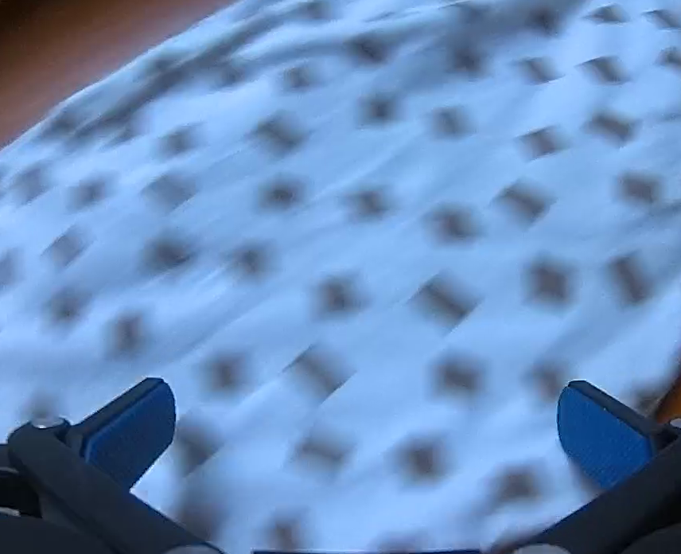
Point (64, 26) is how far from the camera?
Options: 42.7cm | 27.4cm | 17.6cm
27.4cm
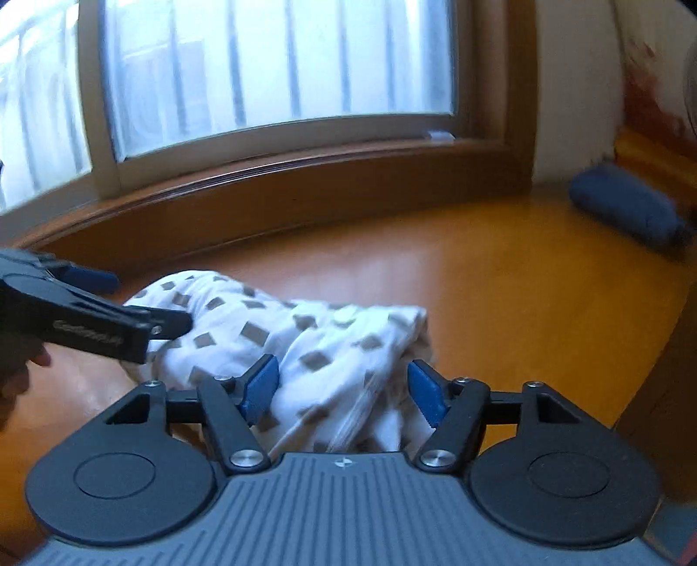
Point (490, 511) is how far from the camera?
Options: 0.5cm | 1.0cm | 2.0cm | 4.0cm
4.0cm
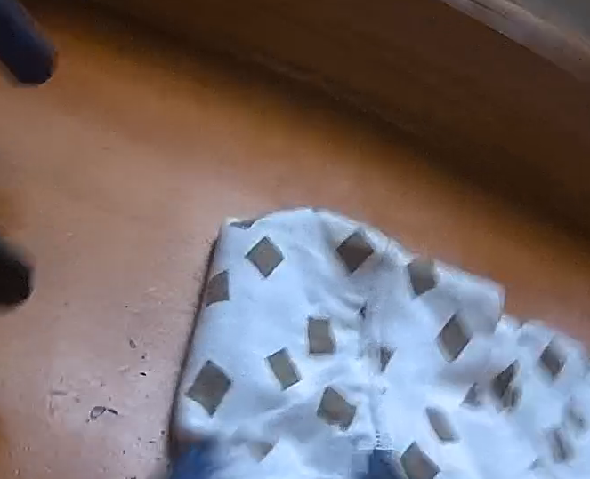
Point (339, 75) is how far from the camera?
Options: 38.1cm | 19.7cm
38.1cm
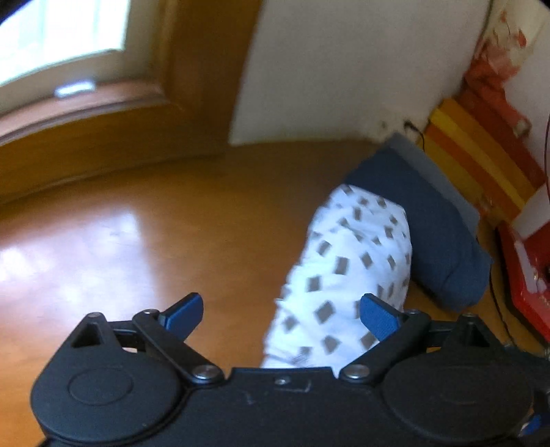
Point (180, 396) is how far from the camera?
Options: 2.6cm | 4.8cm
4.8cm
